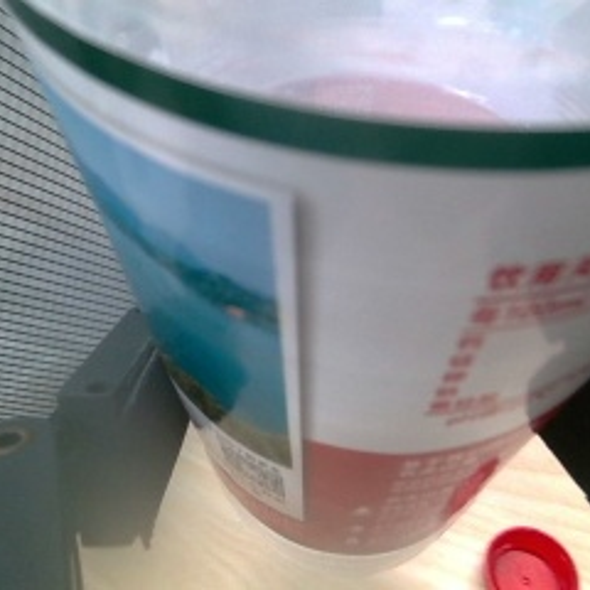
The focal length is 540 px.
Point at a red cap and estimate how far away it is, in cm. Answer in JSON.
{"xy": [529, 564], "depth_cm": 20.7}
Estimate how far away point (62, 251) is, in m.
0.18
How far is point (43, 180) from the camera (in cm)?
16.4
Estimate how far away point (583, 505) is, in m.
0.22
